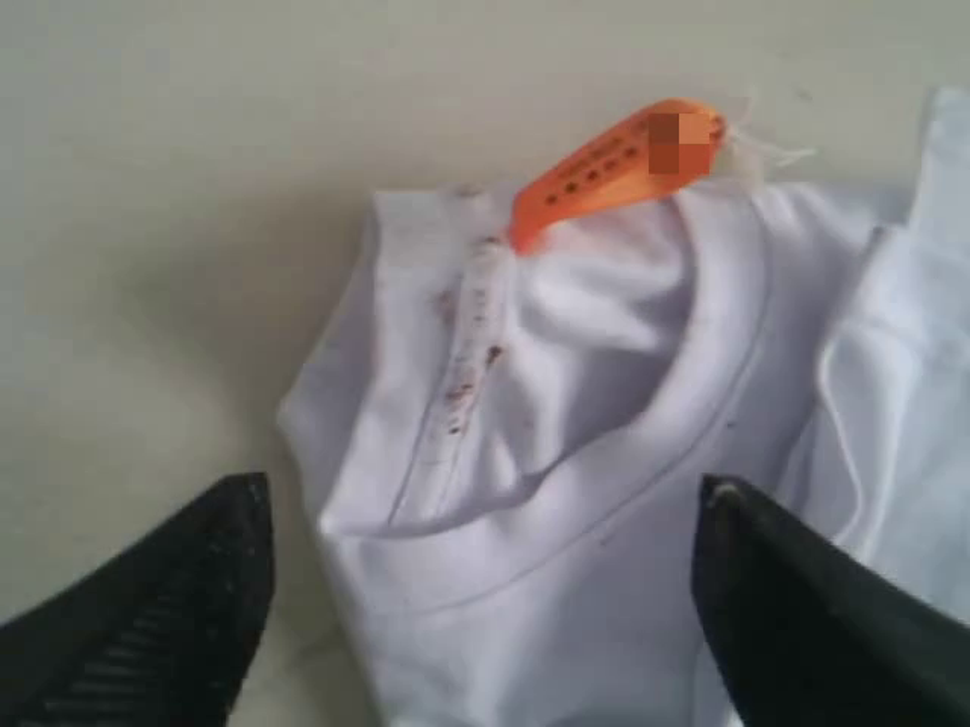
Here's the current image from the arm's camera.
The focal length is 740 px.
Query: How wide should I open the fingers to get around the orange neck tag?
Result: About 1.5 centimetres.
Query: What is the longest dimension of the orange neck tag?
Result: About 4.9 centimetres.
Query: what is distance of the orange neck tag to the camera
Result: About 15.1 centimetres.
